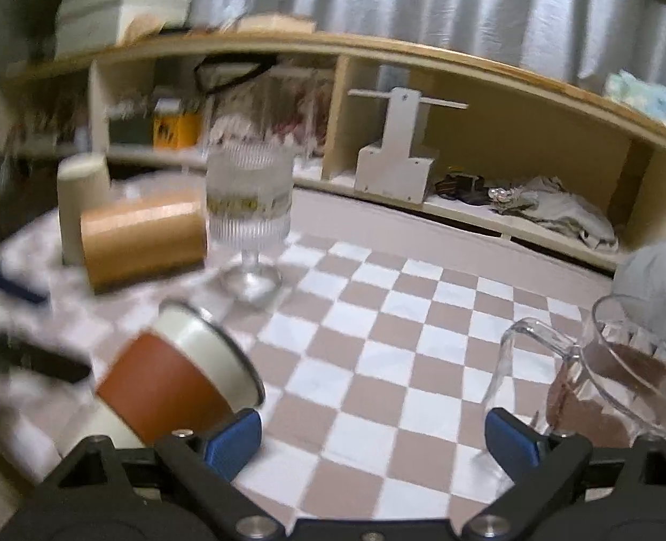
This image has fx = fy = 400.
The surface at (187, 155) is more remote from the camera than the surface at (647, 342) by 73.1 centimeters.
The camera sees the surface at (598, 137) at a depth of 75.3 centimeters.
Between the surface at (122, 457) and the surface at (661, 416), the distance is 18.3 centimeters.
